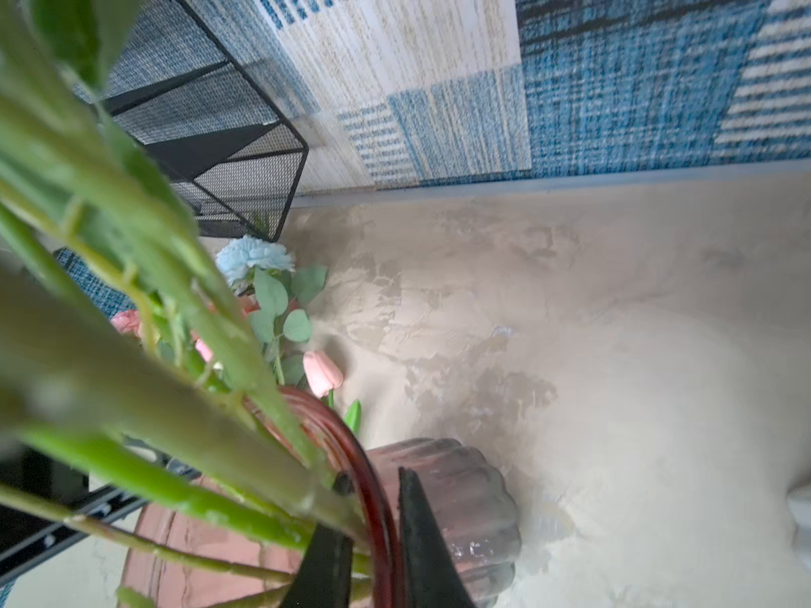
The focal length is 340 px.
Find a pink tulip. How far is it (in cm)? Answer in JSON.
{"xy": [325, 376], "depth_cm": 34.4}
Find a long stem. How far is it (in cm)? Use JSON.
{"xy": [61, 516], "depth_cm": 10.2}
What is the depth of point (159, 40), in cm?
36.4
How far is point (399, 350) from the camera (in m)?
0.347
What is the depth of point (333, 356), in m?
0.381
